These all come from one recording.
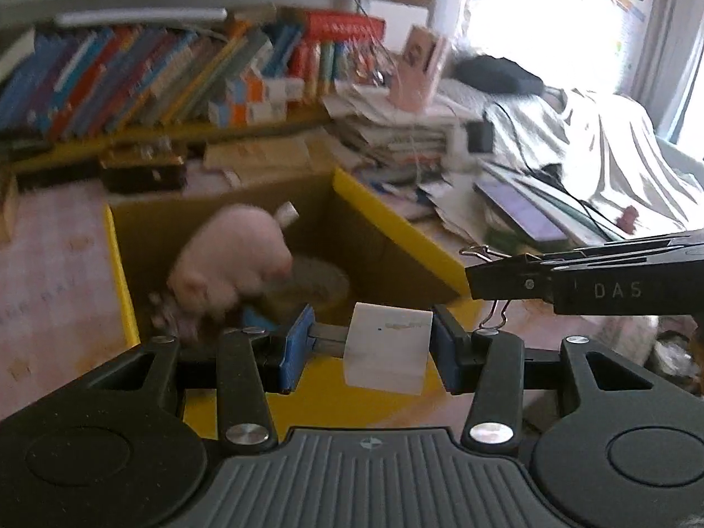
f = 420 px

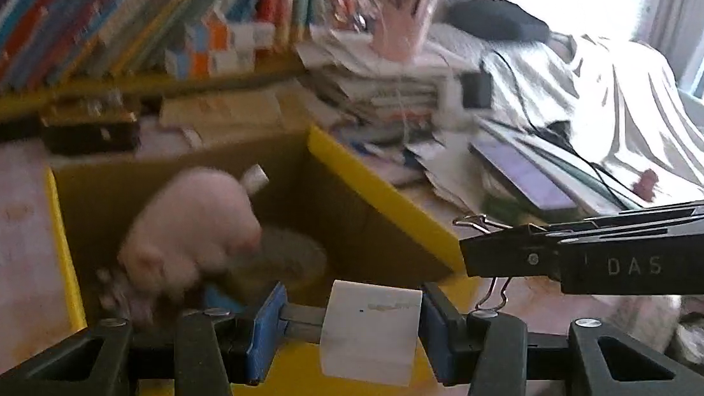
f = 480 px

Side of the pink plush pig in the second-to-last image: left.
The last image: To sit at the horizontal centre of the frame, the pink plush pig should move right.
